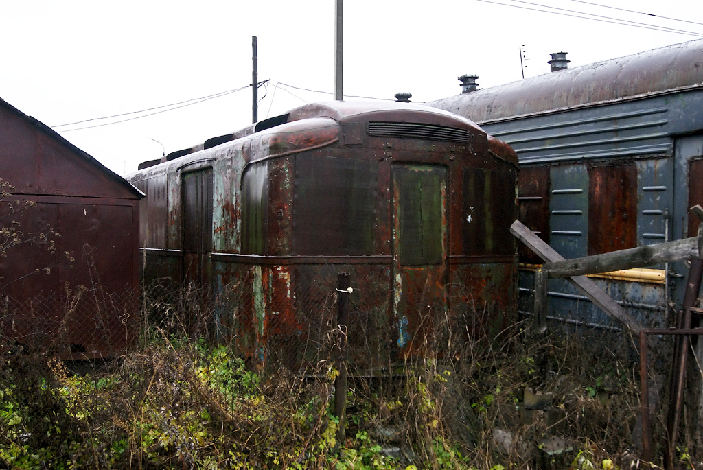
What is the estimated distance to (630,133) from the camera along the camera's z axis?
679 cm

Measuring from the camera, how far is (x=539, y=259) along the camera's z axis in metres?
7.73

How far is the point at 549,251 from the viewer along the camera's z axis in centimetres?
580

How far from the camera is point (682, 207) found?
616 centimetres

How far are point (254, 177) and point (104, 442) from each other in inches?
115

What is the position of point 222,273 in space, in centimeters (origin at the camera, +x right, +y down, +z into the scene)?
(-145, 43, 693)

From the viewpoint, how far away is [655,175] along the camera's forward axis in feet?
21.3

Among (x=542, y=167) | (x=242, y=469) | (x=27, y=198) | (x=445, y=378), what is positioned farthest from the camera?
(x=542, y=167)

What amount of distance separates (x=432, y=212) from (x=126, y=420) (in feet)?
12.1

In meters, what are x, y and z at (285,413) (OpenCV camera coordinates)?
(-0.49, 1.32, 4.56)

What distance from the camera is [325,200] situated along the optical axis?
6098mm

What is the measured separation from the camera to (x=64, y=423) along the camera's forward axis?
4.30m

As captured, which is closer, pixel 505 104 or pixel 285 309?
pixel 285 309

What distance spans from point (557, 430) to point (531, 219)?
136 inches

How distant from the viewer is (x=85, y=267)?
6773 mm

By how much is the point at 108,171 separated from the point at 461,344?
4.24m

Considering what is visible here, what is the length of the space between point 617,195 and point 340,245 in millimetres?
3213

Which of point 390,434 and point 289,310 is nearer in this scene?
point 390,434

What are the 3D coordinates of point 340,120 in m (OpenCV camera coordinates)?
(-0.11, -1.16, 6.23)

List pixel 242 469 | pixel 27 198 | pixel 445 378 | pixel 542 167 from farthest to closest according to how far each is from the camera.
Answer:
1. pixel 542 167
2. pixel 27 198
3. pixel 445 378
4. pixel 242 469

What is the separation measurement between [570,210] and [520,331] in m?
1.65

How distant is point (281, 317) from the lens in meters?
5.85

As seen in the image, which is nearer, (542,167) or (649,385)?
(649,385)
